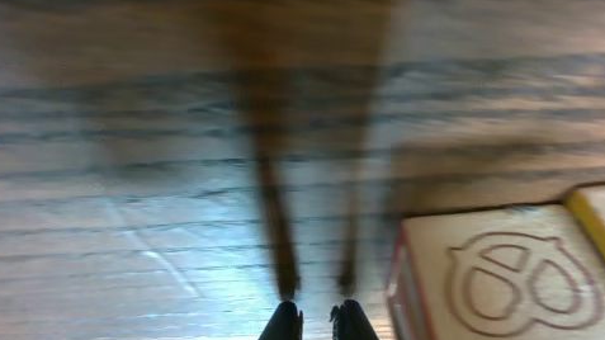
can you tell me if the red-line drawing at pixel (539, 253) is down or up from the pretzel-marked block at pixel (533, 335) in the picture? Up
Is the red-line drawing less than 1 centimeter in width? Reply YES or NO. NO
